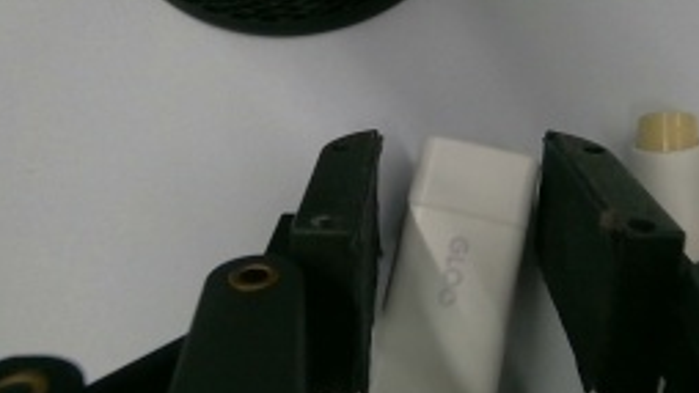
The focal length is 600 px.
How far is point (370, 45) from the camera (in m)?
0.121
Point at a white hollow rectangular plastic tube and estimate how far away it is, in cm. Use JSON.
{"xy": [438, 333], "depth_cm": 8.0}
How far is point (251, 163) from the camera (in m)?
0.116
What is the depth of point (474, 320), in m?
0.080
